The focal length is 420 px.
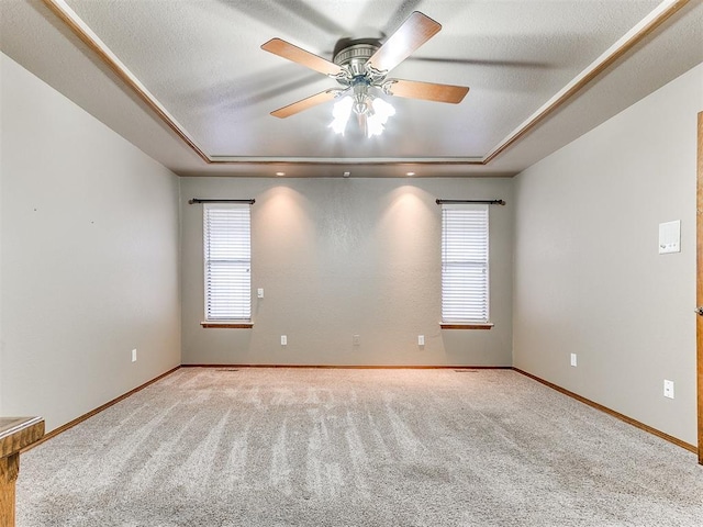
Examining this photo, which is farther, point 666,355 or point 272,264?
point 272,264

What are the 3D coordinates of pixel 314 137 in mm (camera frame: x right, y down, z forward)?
(-365, -1249, 4215)

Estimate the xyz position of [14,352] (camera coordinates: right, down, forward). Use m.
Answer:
(-2.17, 0.58, 2.73)

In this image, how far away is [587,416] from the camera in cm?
350

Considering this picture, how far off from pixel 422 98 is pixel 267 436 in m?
2.56

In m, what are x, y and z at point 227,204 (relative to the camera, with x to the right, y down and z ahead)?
(-1.64, -0.78, 5.64)

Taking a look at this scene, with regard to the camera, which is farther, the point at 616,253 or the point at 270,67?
the point at 616,253

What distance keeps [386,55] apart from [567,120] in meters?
2.16

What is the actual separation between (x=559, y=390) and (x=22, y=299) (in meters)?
4.70

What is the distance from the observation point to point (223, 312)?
18.5 ft

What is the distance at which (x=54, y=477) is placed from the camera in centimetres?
239

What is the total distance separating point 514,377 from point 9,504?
514cm

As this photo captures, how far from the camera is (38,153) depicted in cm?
298

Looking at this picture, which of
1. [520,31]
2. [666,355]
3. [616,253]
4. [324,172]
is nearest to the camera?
[520,31]

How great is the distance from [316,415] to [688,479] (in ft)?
8.03

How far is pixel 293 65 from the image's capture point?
2797mm

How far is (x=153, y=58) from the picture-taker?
8.81ft

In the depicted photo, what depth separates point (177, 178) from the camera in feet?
18.3

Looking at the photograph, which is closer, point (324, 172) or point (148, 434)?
point (148, 434)

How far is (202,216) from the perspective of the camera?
564cm

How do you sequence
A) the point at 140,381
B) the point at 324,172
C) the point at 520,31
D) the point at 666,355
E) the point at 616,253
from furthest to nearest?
the point at 324,172 → the point at 140,381 → the point at 616,253 → the point at 666,355 → the point at 520,31

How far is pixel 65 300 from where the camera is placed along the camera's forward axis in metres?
3.24

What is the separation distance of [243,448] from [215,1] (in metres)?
2.62
